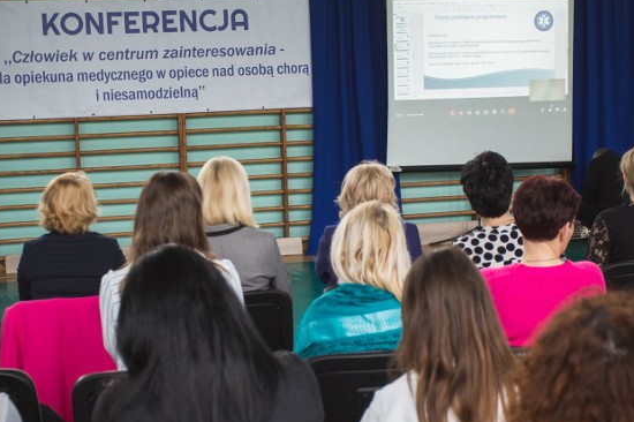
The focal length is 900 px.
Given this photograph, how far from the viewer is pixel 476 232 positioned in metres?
3.80

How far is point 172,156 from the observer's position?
8674 mm

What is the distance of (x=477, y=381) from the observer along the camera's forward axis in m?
1.89

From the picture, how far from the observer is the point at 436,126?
8.88 m

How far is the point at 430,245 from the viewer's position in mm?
9276

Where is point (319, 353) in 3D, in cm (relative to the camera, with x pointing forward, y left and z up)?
(284, -1, -45)

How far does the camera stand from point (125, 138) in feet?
28.1

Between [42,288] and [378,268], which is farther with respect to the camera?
[42,288]

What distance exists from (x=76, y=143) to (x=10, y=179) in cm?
71

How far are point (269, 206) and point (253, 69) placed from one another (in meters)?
1.36

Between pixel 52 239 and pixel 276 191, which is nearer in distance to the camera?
pixel 52 239

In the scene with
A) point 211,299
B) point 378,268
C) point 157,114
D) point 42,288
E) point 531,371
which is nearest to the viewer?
point 531,371

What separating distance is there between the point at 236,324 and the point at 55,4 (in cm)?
698

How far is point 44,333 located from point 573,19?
7210 millimetres

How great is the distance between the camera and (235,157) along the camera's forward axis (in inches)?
345

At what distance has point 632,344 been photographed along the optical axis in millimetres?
1180

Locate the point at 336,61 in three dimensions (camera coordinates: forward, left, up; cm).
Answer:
(869, -18, 143)

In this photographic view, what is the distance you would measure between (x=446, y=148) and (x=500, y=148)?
550mm

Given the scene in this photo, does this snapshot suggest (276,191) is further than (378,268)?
Yes

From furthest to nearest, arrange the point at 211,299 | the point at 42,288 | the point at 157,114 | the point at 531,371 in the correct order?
1. the point at 157,114
2. the point at 42,288
3. the point at 211,299
4. the point at 531,371

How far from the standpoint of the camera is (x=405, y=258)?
9.46ft

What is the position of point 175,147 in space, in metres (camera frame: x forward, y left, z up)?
(8.67, 1.37, 0.62)

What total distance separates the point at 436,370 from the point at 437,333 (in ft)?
0.26
